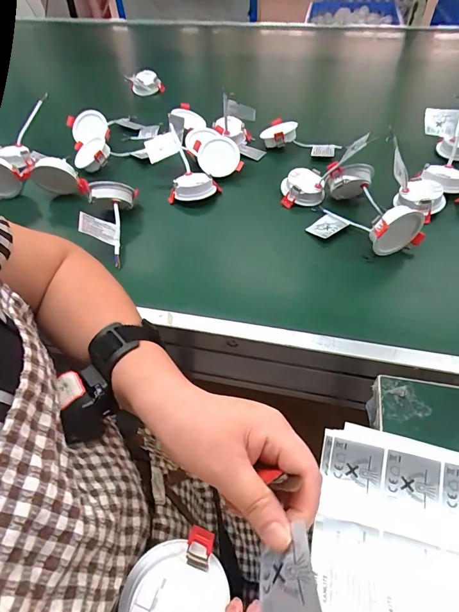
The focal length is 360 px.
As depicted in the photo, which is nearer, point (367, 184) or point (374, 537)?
point (374, 537)

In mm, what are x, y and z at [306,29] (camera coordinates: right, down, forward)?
(272, -982, 1283)

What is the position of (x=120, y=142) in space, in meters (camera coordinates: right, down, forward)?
(-0.233, -0.349, 0.768)

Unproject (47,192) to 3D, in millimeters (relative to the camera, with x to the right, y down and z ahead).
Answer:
(-309, -193, 613)

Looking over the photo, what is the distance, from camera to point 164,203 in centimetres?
61.5

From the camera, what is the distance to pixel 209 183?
601mm

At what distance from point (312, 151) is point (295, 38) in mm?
992

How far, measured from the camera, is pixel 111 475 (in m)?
0.259

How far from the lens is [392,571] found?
0.253 metres

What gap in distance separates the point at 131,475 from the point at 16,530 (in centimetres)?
11.6

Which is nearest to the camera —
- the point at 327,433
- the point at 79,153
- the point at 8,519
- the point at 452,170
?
the point at 8,519

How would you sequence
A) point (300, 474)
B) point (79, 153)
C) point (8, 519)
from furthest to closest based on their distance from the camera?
point (79, 153) > point (300, 474) > point (8, 519)

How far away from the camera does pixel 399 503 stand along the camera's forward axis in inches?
11.02

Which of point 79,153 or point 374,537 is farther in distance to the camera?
point 79,153

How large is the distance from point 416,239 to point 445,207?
0.377 ft

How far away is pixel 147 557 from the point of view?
9.93 inches

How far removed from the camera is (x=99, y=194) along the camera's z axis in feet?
1.793

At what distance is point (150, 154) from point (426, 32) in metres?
1.210

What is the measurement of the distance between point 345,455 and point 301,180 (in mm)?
444

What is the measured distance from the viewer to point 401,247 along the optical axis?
0.509 meters

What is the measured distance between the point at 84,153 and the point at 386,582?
0.726m

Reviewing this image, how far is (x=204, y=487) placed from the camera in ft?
1.369

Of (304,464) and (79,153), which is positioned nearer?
(304,464)
